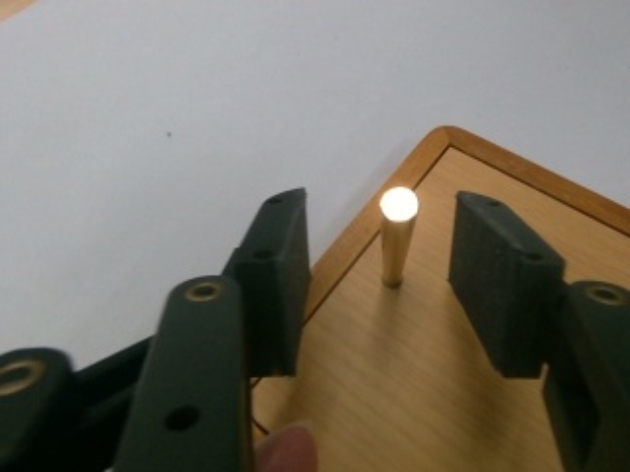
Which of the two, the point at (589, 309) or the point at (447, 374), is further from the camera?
the point at (447, 374)
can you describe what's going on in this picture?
a dark gripper with two jaws is open around a shiny gold-coloured peg standing upright on a wooden board. the board has a raised wooden rim with a rounded corner and sits on a plain white surface. a bit of what looks like a fingertip pokes in at the bottom edge.
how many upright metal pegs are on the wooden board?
just one
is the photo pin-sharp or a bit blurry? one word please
blurry
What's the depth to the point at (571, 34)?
19.8 centimeters
